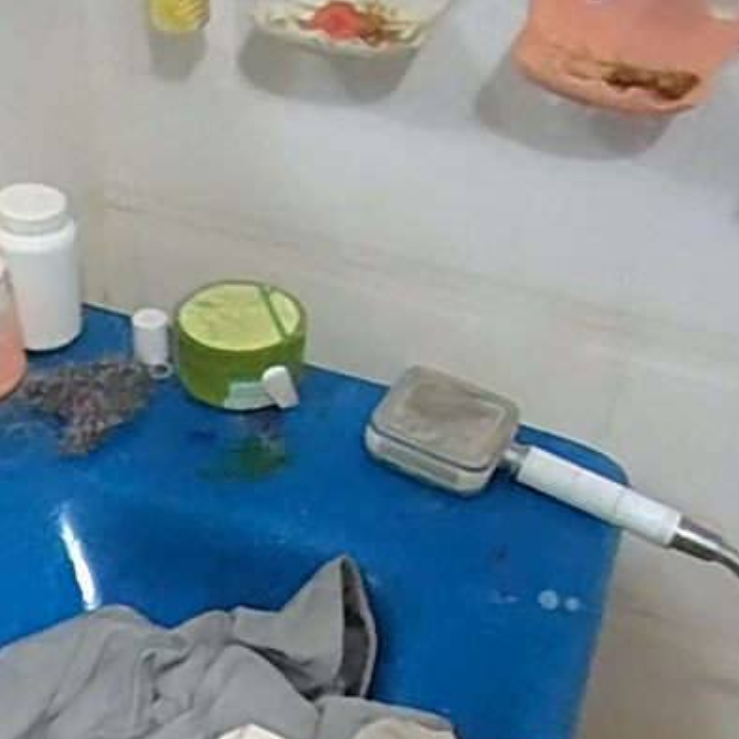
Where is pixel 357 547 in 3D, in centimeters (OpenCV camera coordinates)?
(-0.9, 12.2, 70.4)

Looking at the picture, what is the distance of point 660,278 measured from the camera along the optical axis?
0.806 meters

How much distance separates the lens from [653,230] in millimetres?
791

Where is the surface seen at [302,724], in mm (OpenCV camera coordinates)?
(-40, 211, 605)

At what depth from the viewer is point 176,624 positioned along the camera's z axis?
2.290 ft

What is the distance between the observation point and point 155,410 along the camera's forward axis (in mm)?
760

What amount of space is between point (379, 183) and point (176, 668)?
1.323ft

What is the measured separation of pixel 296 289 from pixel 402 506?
0.274m

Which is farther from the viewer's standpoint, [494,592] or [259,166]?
[259,166]

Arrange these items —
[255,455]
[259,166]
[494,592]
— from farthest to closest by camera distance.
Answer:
[259,166] → [255,455] → [494,592]

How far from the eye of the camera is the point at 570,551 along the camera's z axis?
0.702 metres

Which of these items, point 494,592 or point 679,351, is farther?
point 679,351

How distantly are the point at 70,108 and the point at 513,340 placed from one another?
41.1 cm

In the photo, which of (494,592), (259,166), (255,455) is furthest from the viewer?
(259,166)

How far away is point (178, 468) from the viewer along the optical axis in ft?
2.408

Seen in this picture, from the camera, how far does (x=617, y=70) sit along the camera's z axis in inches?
28.22

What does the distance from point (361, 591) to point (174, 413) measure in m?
0.200

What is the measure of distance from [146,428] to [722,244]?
43.2 cm

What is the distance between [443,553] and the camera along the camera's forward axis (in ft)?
2.309

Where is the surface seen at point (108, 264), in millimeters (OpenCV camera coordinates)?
(-245, -96, 982)

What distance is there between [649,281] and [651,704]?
427 millimetres

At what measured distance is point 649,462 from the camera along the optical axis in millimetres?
904
